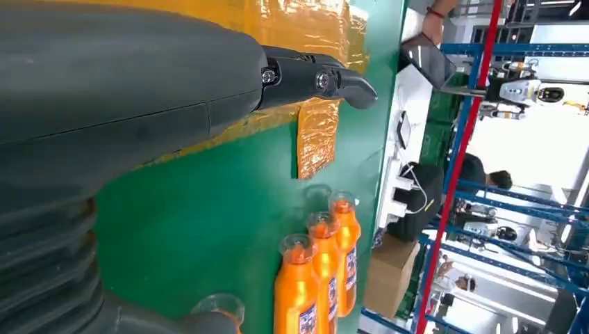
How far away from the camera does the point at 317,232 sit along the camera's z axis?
53.5 cm

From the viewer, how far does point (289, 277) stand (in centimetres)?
48.1

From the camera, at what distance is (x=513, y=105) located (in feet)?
11.106

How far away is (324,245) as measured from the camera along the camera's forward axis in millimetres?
530
